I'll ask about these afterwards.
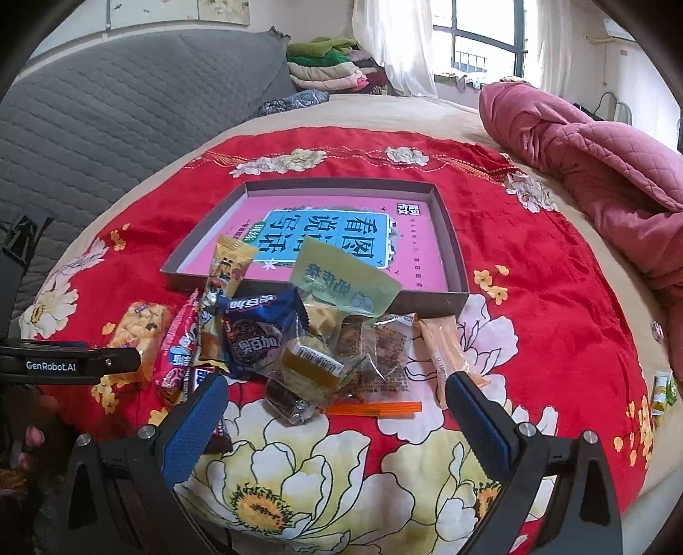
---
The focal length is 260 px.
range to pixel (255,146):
58.2 cm
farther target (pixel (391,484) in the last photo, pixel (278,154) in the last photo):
Pixel (278,154) in the last photo
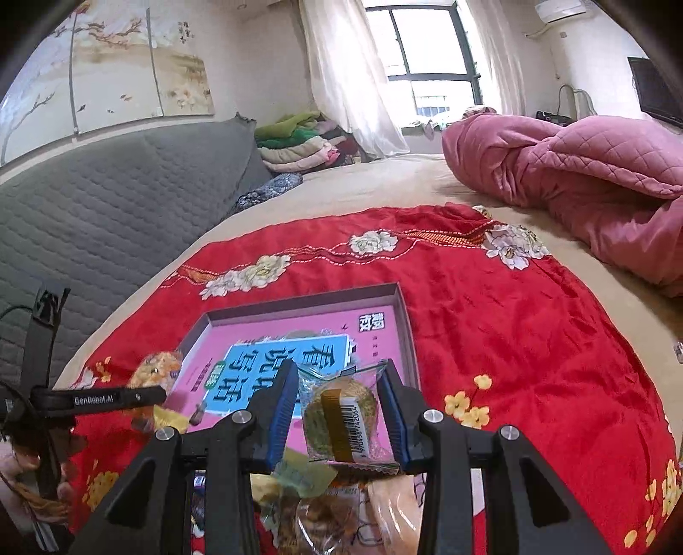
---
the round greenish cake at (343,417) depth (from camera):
9.8 cm
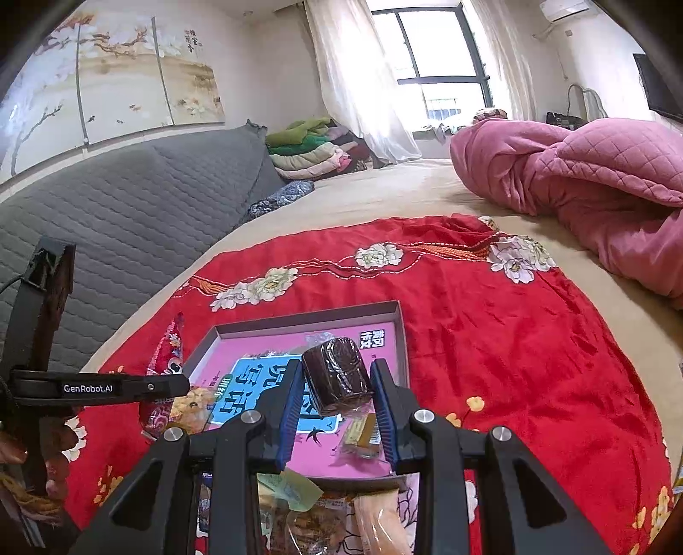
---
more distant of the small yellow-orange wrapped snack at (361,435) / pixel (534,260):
Pixel (534,260)
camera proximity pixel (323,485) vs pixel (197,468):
Pixel (197,468)
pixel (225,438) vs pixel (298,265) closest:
Pixel (225,438)
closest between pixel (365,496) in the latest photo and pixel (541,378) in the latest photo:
Pixel (365,496) in the latest photo
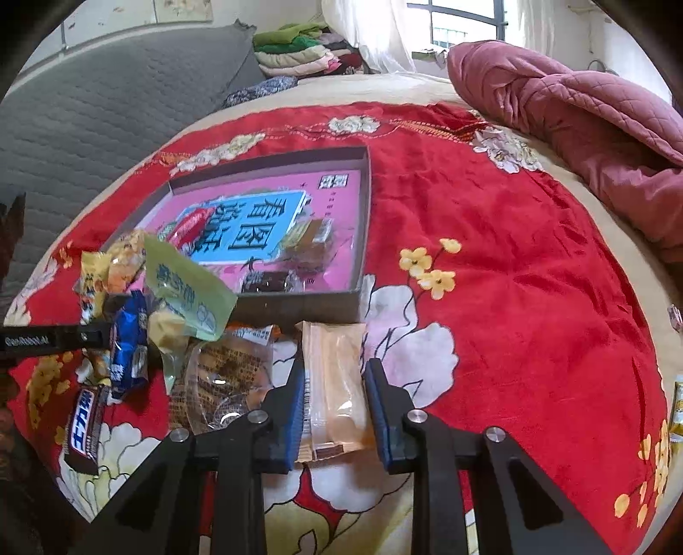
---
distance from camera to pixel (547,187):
26.1 cm
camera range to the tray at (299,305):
13.7 cm
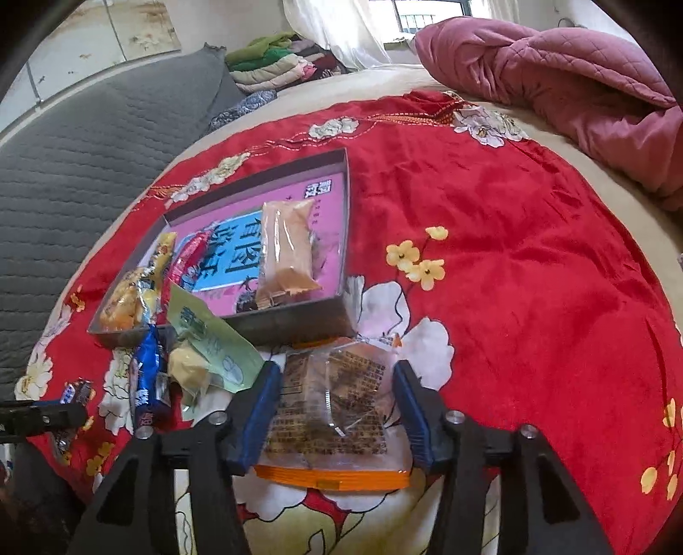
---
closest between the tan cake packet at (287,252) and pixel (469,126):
The tan cake packet at (287,252)
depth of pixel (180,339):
14.8 cm
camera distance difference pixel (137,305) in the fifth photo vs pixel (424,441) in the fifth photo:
13.0 cm
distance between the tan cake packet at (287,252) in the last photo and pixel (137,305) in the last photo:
17.7 cm
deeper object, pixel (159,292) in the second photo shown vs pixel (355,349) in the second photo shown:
Pixel (159,292) in the second photo shown
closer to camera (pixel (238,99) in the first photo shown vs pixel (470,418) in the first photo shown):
Pixel (470,418) in the first photo shown
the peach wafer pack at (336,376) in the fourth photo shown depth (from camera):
11.0 cm
